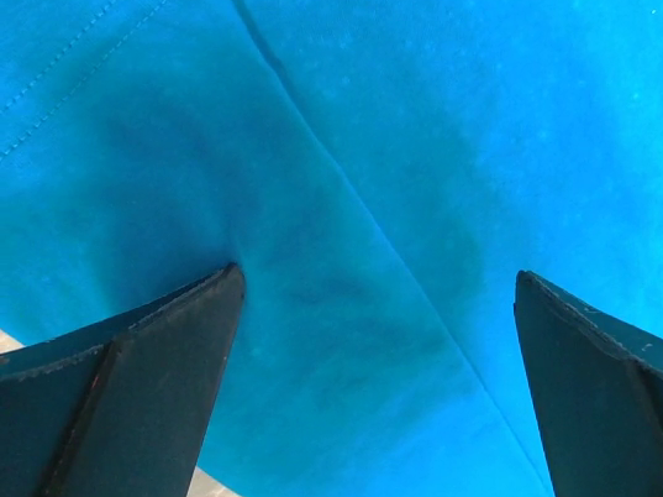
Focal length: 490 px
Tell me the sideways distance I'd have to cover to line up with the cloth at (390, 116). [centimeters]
right 0.5
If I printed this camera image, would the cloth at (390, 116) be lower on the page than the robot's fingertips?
no
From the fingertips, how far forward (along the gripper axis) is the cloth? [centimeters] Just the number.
3.5
